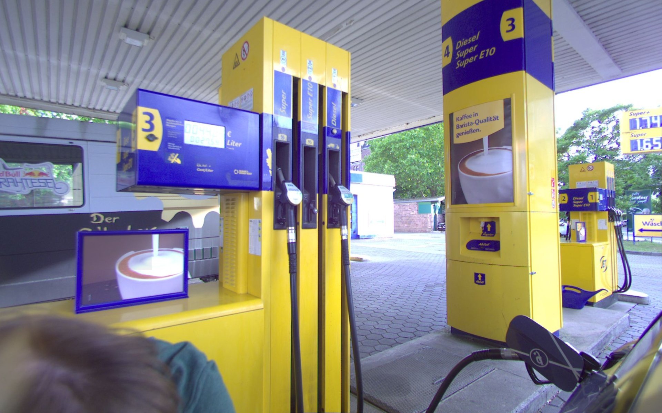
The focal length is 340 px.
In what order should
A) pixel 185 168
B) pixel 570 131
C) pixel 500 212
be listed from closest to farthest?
pixel 185 168
pixel 500 212
pixel 570 131

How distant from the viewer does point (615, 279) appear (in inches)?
327

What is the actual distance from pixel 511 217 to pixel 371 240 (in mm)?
18972

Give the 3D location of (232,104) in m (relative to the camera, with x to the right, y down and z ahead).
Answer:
(-0.37, -0.37, 1.35)

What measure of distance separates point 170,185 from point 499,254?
15.2 metres

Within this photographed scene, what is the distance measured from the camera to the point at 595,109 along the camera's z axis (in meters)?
22.7

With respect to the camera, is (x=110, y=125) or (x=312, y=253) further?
(x=312, y=253)

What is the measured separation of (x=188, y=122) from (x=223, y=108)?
15cm

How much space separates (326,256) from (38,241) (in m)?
7.50

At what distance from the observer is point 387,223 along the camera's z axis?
25220mm

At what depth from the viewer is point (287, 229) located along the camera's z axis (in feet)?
66.4

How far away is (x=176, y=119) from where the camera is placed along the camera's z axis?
1.22 m

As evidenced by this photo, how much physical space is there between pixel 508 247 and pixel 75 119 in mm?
18677

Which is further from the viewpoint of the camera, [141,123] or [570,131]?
[570,131]

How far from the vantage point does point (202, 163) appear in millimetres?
1252

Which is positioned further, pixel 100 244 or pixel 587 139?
pixel 587 139

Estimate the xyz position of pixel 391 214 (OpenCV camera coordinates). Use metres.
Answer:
(4.84, 0.86, 25.55)

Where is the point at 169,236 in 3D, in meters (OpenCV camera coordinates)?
(-2.26, 0.47, 4.94)

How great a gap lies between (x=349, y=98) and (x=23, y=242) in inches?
172

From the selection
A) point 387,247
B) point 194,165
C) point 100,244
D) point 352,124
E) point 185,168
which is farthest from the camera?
point 387,247

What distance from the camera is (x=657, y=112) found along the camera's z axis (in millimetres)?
16108

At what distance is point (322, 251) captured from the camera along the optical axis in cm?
1056

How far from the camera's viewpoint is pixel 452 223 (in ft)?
12.4
